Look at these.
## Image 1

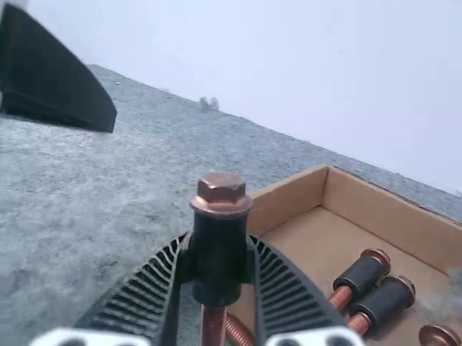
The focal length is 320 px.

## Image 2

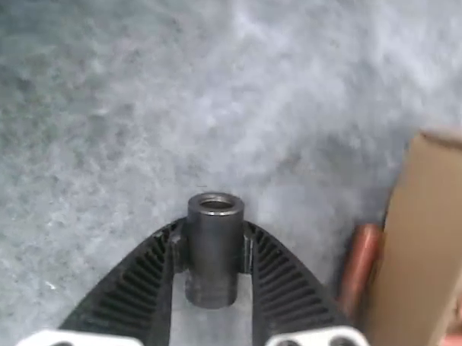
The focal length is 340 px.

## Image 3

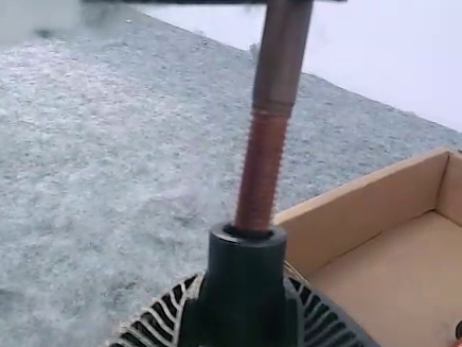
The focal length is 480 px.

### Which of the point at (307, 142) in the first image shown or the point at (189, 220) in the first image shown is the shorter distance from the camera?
It's the point at (189, 220) in the first image shown.

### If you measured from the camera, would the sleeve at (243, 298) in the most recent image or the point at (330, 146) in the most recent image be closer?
Going with the sleeve at (243, 298) in the most recent image.

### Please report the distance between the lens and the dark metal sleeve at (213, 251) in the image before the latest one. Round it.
Depth: 4 inches.

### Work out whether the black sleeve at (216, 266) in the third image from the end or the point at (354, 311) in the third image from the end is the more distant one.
The point at (354, 311) in the third image from the end, I'd say.

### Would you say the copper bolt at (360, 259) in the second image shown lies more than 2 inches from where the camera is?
Yes.

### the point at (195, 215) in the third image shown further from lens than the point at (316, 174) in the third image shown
No.

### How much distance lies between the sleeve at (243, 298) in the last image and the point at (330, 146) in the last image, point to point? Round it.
The distance is about 10 inches.

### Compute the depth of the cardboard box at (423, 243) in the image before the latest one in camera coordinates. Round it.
It's about 4 inches away.

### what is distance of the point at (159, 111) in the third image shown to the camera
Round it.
I'd say 14 inches.

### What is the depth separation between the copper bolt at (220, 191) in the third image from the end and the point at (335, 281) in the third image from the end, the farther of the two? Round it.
By about 4 inches.

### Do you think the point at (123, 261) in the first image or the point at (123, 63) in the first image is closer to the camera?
The point at (123, 261) in the first image is the nearer one.

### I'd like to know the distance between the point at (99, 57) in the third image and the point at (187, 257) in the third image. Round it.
Around 11 inches.

